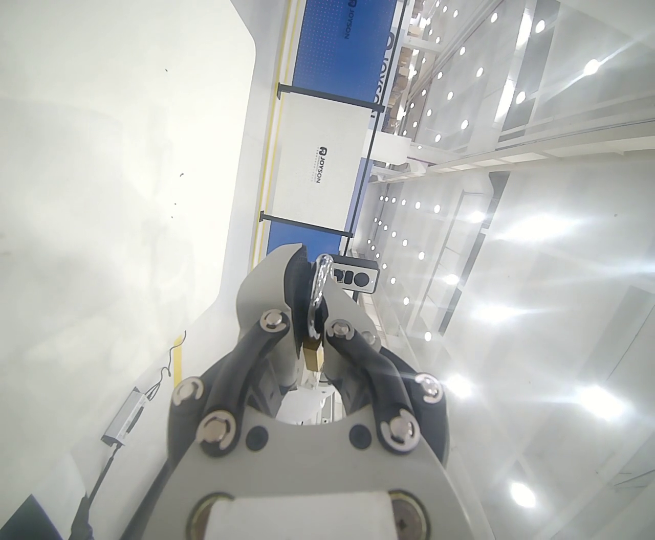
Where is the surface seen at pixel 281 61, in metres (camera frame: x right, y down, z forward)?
(-0.378, -2.142, 2.420)

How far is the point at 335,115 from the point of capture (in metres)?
2.565

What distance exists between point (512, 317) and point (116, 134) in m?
5.209

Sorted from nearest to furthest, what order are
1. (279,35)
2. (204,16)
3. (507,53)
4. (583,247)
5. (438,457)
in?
(438,457) → (204,16) → (279,35) → (583,247) → (507,53)

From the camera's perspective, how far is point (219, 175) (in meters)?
0.477

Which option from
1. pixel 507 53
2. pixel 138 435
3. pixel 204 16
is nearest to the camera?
pixel 204 16

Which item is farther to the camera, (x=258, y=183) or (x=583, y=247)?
(x=583, y=247)

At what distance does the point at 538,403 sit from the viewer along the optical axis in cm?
355.7

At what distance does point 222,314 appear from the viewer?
254.0cm

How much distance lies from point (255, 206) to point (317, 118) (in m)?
1.174

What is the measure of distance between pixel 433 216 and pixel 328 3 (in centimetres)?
452.2

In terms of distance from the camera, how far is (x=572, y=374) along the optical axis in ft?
10.448

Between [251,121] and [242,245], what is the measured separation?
48.14 inches

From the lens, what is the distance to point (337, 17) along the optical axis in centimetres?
224.4

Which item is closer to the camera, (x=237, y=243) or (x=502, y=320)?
(x=237, y=243)

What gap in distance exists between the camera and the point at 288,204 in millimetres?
2955

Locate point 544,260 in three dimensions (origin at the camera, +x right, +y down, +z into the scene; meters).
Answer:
(3.495, -0.154, 3.608)

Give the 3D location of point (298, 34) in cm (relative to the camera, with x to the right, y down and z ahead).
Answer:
(-20.0, -236.5, 232.3)

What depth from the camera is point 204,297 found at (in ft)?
1.853

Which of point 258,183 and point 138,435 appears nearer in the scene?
point 138,435

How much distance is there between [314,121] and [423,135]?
13.263 feet

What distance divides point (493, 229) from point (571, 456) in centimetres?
367.5

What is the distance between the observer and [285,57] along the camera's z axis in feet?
7.901
